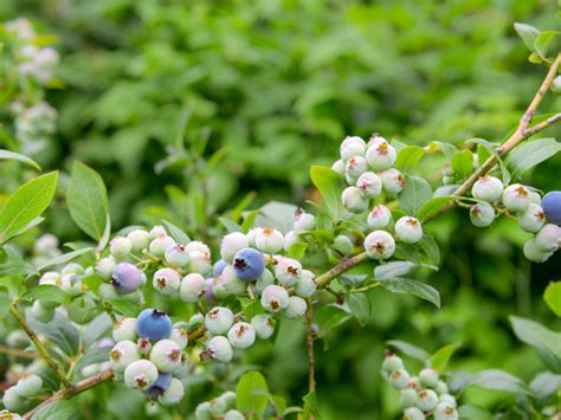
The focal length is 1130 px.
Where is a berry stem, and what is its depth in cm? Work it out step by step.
Location: (39, 346)
Edge pixels: (10, 305), (68, 387)
Size in the image = √((68 - 10)² + (387 - 305)²) = 100 px
Actual size ≈ 4.1 cm
Depth = focal length × actual size / size in the image = 1130 × 4.1 / 100 = 46.3 cm
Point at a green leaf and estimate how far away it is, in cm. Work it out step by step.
Location: (88, 201)
Edge pixels: (77, 161), (97, 240)
Size in the image = √((97 - 77)² + (240 - 161)²) = 81 px
Actual size ≈ 3.6 cm
Depth = focal length × actual size / size in the image = 1130 × 3.6 / 81 = 50.2 cm
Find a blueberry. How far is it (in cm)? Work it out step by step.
Location: (153, 324)
Edge pixels: (136, 320), (171, 329)
Size in the image = √((171 - 136)² + (329 - 320)²) = 36 px
Actual size ≈ 1.4 cm
Depth = focal length × actual size / size in the image = 1130 × 1.4 / 36 = 43.9 cm
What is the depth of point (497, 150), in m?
0.46
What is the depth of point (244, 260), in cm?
43.6
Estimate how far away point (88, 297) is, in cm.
49.0
